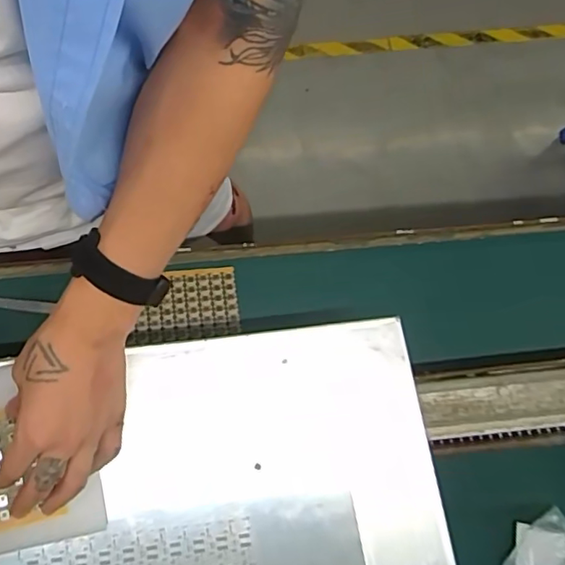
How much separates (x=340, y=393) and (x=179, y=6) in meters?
0.37

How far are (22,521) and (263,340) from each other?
250mm

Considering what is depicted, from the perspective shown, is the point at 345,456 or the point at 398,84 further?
the point at 398,84

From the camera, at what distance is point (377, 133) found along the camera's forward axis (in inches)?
60.40

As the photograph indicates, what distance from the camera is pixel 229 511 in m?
0.50

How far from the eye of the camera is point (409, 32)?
5.132 feet

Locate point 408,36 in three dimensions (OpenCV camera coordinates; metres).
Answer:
(0.335, -0.681, 1.567)

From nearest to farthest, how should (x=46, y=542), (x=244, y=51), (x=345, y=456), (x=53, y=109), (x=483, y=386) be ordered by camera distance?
(x=53, y=109) → (x=244, y=51) → (x=46, y=542) → (x=345, y=456) → (x=483, y=386)

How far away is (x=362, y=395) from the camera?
1.800 feet

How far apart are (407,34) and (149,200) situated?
4.692 ft

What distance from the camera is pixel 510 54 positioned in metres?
1.66

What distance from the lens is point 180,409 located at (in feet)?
1.66

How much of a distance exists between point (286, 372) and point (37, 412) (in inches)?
9.15

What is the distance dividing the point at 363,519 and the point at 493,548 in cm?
23.7

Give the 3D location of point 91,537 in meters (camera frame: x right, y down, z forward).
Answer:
(-0.158, 0.204, 0.465)

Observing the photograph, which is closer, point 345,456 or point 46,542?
point 46,542

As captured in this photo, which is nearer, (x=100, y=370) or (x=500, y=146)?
(x=100, y=370)

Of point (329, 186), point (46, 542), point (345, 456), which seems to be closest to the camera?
point (46, 542)

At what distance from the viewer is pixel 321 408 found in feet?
1.76

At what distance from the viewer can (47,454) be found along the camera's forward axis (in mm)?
391

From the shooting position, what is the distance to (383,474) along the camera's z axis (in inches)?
21.16

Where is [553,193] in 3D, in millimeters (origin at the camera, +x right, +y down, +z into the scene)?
(638, -235, 1543)

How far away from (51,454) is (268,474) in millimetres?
193
